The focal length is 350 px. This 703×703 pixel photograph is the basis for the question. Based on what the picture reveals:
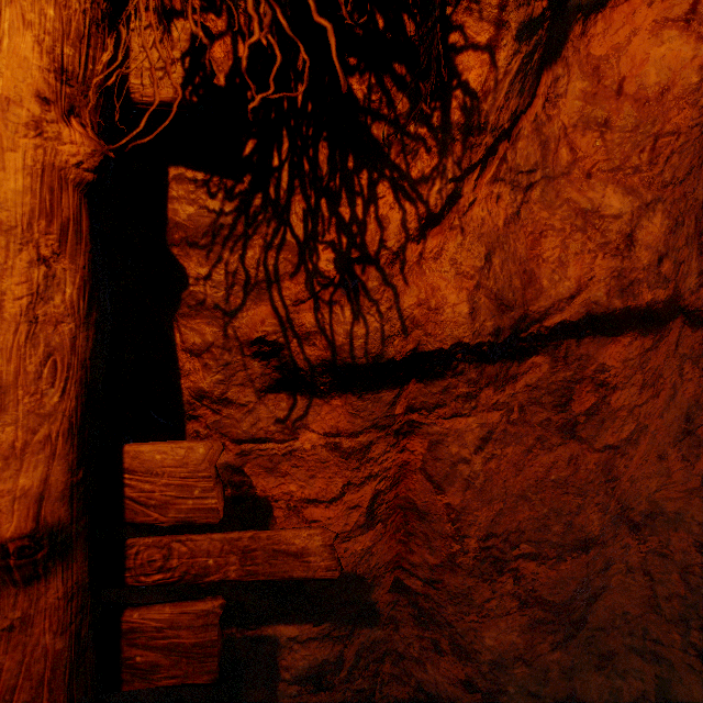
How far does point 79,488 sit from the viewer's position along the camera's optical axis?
2.85 feet

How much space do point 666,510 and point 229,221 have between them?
2634mm

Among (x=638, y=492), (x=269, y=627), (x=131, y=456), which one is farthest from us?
(x=638, y=492)

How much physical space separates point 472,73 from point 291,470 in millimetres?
1640

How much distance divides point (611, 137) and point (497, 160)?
1.70ft

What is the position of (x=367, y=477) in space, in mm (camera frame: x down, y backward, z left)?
(569, -1589, -72)

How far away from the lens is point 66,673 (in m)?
0.86

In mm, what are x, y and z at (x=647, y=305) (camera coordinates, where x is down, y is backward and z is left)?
(-197, -1521, -1281)

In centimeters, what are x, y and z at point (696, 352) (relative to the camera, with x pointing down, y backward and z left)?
(0, -173, -170)

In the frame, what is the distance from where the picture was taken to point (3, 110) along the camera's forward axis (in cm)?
78

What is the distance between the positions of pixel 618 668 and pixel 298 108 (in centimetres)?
335

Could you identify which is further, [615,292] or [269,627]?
[269,627]

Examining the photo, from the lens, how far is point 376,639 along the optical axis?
190cm

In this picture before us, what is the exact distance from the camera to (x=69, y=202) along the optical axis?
2.81 ft

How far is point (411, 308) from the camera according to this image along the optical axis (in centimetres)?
141

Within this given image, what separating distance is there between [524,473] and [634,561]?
1.02 metres

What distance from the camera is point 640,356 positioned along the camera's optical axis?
1.56 meters

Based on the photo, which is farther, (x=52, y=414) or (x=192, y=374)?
(x=192, y=374)

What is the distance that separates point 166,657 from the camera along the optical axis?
41.7 inches

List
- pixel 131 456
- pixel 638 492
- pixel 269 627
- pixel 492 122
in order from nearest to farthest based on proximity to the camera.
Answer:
pixel 131 456, pixel 492 122, pixel 269 627, pixel 638 492

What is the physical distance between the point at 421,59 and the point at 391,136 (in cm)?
22

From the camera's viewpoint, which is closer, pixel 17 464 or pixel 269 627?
pixel 17 464

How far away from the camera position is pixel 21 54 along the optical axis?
0.80 m
